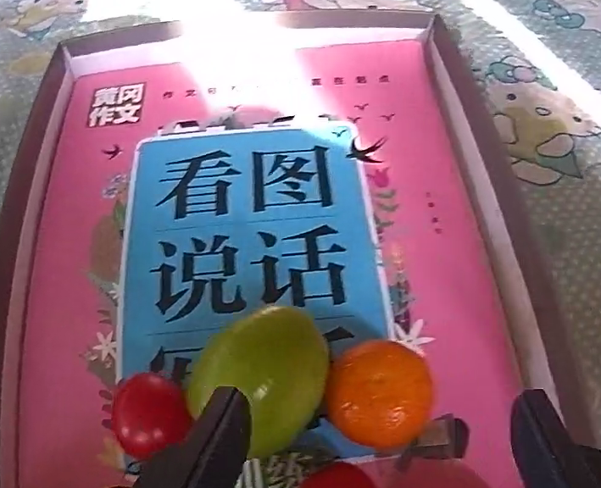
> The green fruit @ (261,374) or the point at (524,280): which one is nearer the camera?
green fruit @ (261,374)
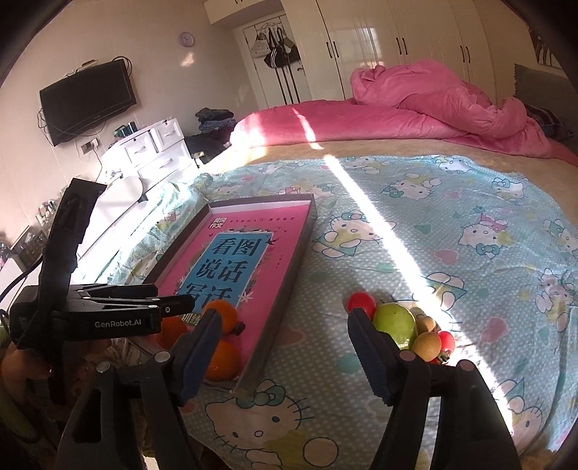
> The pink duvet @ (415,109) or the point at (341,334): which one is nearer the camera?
point at (341,334)
